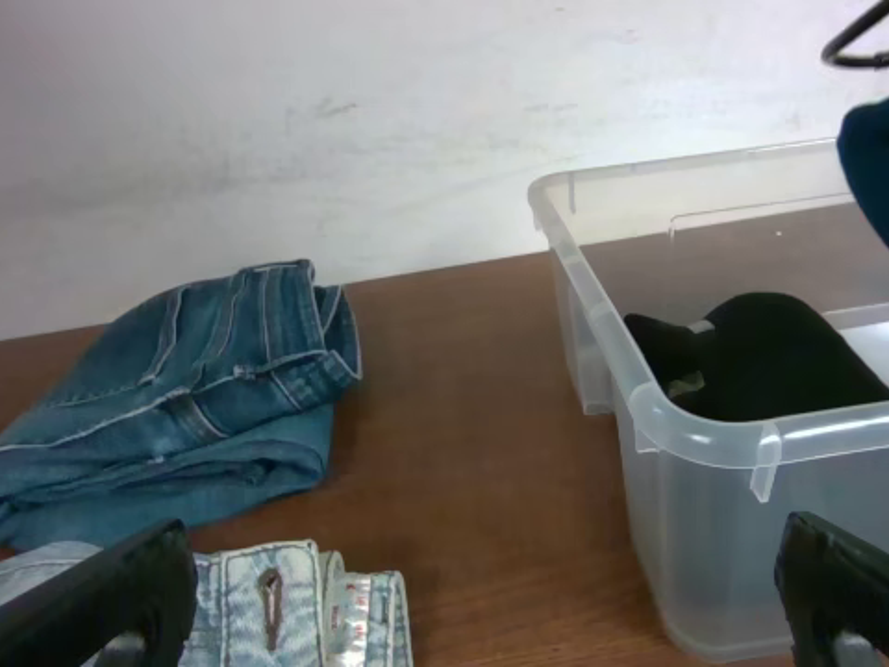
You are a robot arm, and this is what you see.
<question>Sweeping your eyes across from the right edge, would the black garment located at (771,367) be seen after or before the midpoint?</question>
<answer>before</answer>
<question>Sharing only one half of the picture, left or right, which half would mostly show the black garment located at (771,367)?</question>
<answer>right</answer>
